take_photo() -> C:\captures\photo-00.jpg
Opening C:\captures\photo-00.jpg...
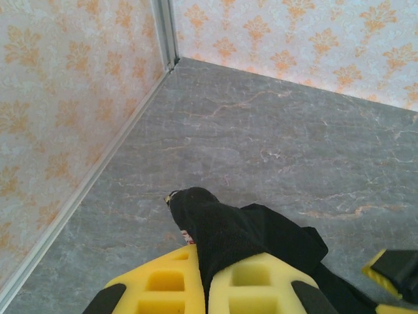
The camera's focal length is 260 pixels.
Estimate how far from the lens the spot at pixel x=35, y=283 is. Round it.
38 cm or so.
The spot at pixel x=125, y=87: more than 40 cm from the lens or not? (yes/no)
yes
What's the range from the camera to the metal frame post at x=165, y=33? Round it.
Depth: 61 cm.
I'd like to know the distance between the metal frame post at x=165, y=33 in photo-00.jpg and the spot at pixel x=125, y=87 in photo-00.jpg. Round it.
Close to 17 cm.
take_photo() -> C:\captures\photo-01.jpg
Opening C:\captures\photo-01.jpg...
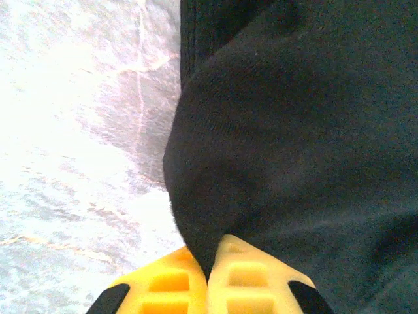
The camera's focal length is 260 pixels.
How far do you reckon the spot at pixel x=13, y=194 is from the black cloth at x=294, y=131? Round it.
roughly 12 cm
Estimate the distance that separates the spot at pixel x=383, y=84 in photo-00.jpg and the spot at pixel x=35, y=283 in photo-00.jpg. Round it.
That's roughly 73 cm.
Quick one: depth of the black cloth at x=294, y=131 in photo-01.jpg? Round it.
Close to 10 cm.
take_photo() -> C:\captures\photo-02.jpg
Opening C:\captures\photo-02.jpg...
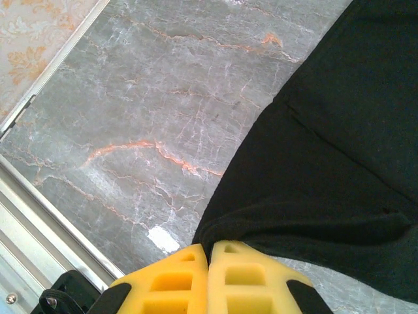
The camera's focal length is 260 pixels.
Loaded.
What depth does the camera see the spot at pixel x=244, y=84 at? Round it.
Its depth is about 25 cm.
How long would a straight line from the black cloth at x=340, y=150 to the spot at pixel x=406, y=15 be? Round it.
Best guess: 14 cm.
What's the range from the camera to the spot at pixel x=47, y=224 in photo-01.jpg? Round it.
Somewhere near 11 cm.
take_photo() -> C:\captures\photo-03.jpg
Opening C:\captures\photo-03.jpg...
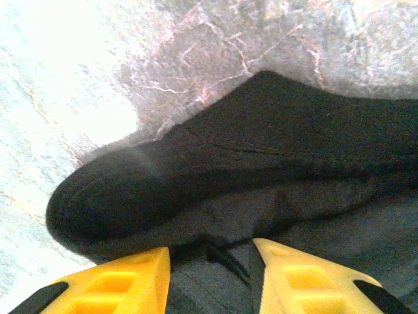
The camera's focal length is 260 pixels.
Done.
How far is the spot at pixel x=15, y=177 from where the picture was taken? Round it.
9 cm, roughly.
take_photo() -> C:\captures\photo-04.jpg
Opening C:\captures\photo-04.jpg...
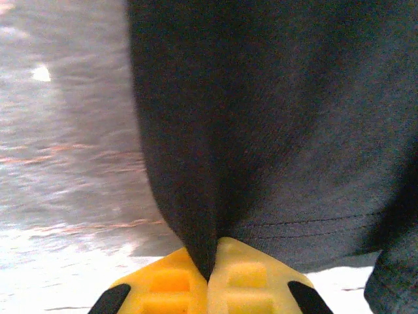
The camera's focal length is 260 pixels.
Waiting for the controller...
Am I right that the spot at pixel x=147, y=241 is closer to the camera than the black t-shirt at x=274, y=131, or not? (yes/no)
no
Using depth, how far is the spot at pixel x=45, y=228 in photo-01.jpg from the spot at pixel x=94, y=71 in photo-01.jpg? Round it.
Somewhere around 7 cm.
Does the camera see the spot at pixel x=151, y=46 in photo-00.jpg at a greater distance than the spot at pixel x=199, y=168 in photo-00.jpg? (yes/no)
yes
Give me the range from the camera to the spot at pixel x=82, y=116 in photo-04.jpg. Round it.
The camera is 6 cm from the spot at pixel x=82, y=116 in photo-04.jpg.
